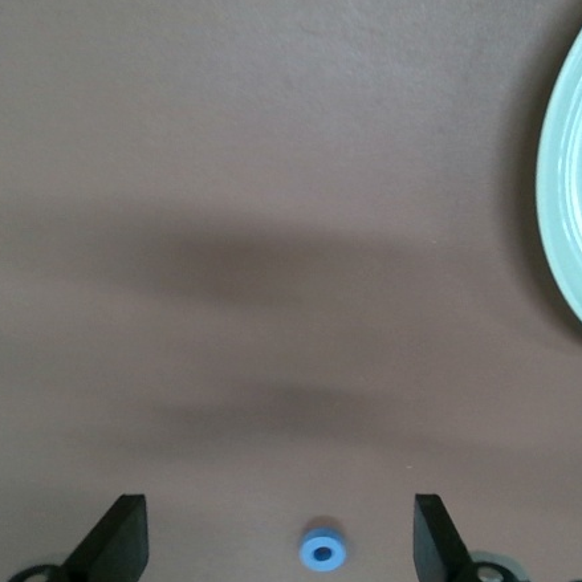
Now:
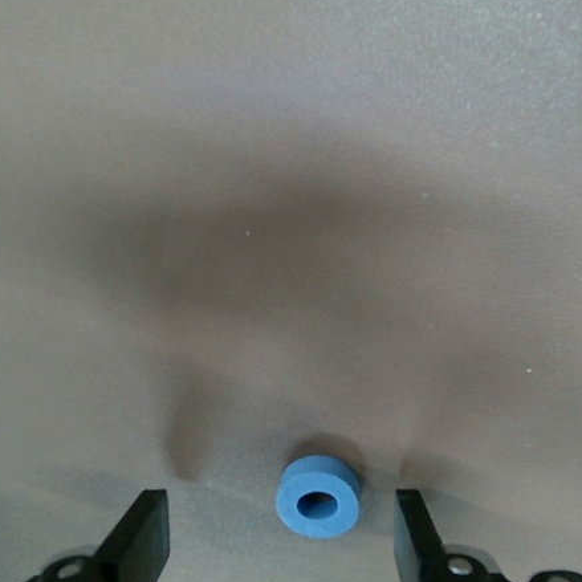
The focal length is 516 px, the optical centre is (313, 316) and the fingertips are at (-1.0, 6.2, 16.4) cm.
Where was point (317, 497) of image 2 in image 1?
[323, 550]
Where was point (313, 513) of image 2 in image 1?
[321, 558]
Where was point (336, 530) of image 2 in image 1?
[333, 566]
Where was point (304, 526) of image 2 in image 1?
[316, 566]
